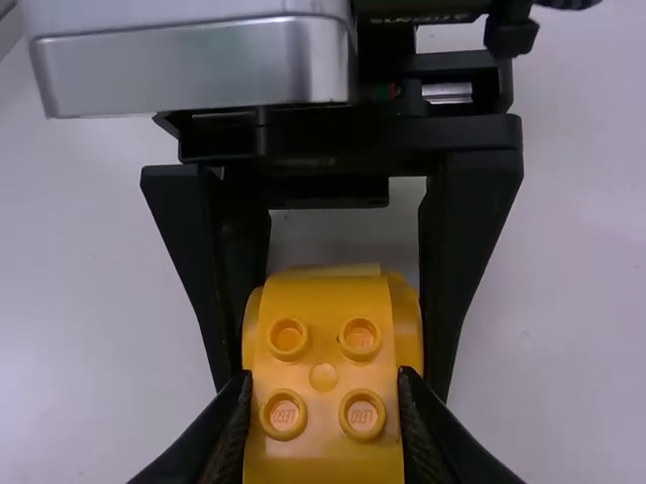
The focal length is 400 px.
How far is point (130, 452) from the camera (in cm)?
13.3
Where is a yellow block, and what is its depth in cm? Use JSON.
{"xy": [330, 333], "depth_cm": 9.1}
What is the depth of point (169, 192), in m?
0.102
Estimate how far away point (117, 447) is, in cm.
13.4
